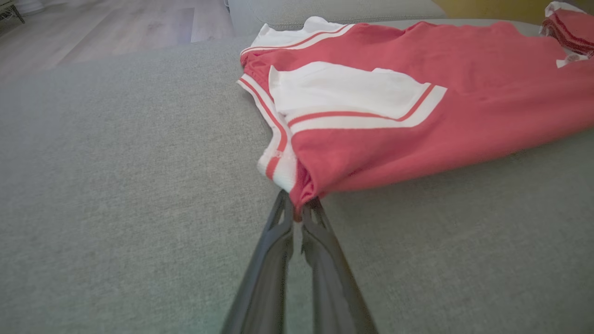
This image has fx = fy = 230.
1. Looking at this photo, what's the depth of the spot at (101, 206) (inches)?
The camera is 5.4 inches from the spot at (101, 206).
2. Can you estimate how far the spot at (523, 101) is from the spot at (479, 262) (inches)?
I get 5.7 inches.
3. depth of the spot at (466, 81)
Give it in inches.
It's roughly 8.0 inches from the lens.
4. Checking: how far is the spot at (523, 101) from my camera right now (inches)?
About 6.9 inches.
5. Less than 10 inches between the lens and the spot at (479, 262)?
Yes.
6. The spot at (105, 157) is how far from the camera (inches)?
Approximately 6.4 inches.
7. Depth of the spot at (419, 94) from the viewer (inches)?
It's 6.8 inches away.
